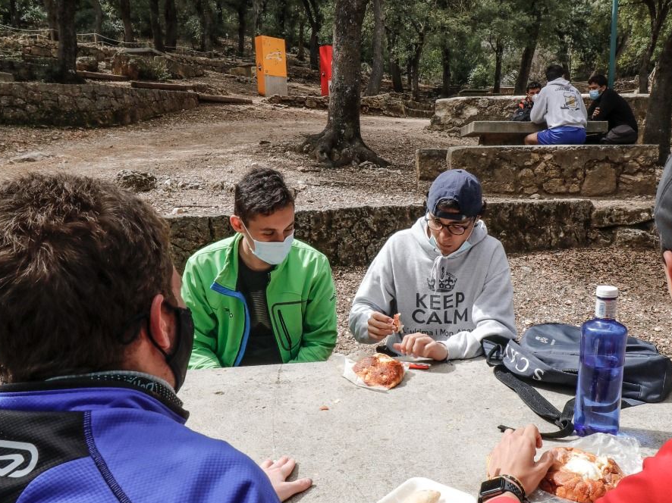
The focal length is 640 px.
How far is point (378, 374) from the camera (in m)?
2.268
